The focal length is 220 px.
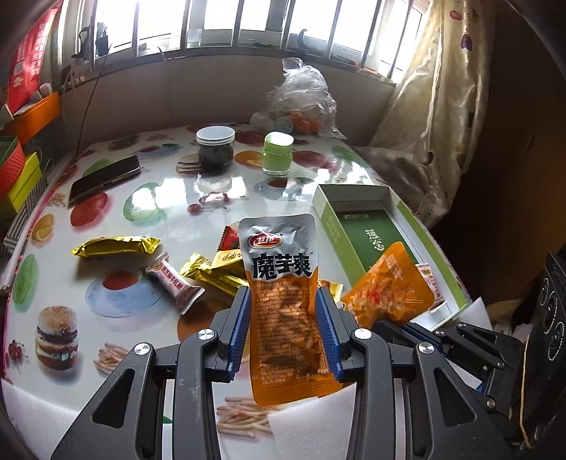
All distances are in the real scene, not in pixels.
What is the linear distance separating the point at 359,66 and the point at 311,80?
32.2cm

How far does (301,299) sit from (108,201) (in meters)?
0.35

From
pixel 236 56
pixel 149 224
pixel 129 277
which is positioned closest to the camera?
pixel 129 277

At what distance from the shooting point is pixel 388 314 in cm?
13.4

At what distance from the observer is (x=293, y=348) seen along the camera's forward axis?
0.11 metres

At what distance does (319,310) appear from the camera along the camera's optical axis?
107 millimetres

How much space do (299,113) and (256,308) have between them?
19.59 inches

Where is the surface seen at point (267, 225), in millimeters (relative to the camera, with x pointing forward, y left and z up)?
(150, 10, 8)

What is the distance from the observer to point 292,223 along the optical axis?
0.502 ft

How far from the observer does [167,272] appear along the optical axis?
0.660 ft

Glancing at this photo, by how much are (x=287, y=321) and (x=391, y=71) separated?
893mm

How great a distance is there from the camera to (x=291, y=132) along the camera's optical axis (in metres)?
0.52

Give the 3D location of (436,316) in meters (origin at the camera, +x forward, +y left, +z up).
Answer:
(0.226, -0.211, -0.107)

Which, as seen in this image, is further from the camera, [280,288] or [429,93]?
[429,93]

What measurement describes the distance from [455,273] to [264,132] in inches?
20.54

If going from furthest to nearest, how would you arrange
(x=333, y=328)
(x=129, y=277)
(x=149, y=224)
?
(x=149, y=224) > (x=129, y=277) > (x=333, y=328)

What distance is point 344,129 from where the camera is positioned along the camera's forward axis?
0.68 meters

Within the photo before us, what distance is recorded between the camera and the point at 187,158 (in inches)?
14.95

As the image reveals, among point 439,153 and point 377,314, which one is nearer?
point 377,314

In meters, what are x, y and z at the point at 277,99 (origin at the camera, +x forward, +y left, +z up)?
(0.443, 0.008, 0.330)

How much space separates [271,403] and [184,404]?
73 millimetres

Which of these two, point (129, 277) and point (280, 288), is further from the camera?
point (129, 277)

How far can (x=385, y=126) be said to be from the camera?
65.1cm
